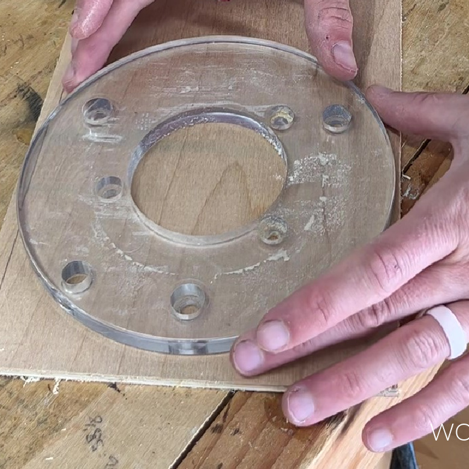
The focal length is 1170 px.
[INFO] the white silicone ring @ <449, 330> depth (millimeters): 465
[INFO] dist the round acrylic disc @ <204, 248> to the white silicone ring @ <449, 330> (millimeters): 107
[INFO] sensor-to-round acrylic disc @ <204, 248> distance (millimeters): 491
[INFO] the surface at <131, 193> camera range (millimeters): 507
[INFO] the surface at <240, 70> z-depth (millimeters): 551
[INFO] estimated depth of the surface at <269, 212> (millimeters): 498
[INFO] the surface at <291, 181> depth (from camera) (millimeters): 511
